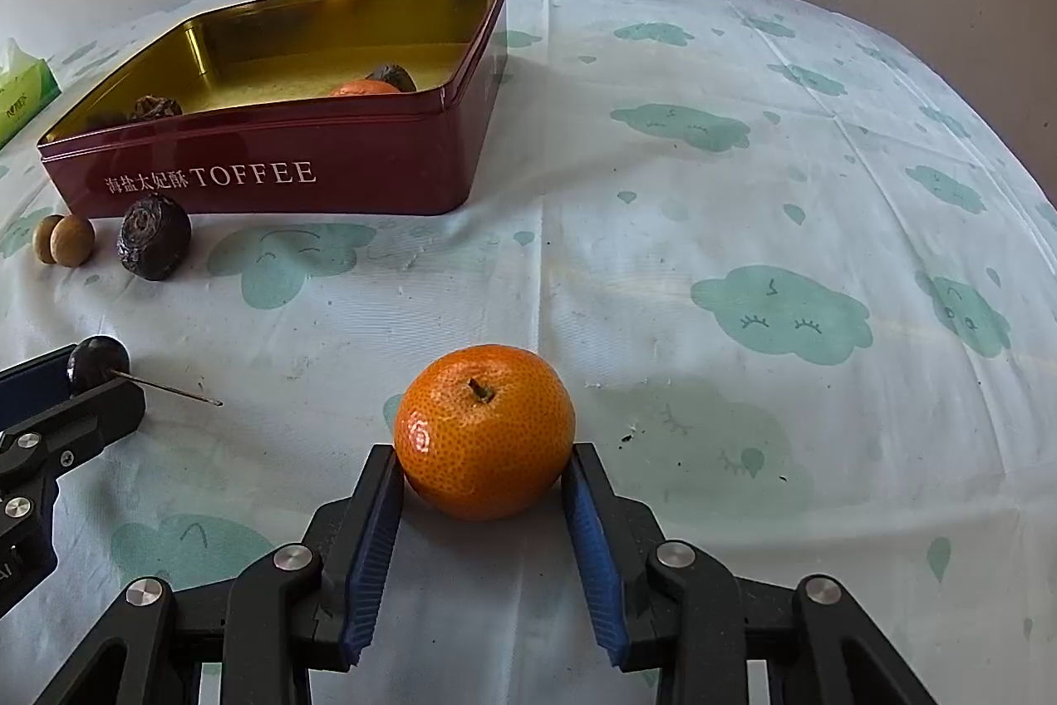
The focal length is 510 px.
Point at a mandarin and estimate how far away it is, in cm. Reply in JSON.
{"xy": [485, 430], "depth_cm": 10.3}
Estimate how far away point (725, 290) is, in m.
0.163
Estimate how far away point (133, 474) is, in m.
0.129
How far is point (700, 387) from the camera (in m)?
0.140
